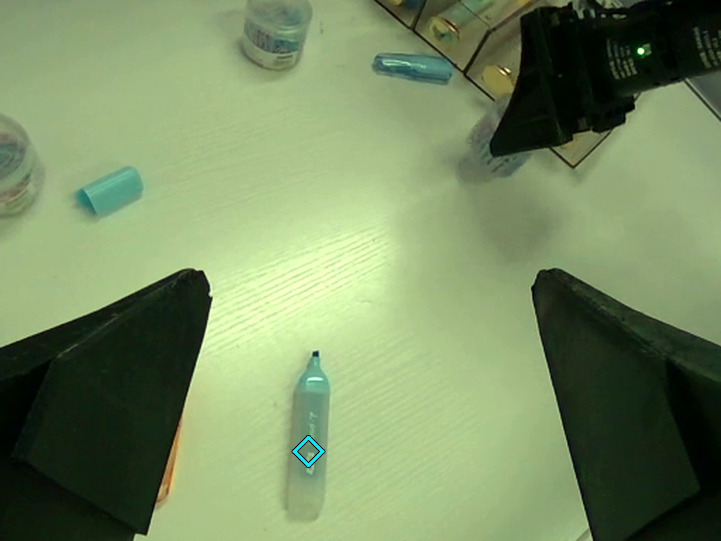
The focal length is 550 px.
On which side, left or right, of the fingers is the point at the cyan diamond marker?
Left
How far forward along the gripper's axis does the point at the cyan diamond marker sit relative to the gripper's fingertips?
25 mm
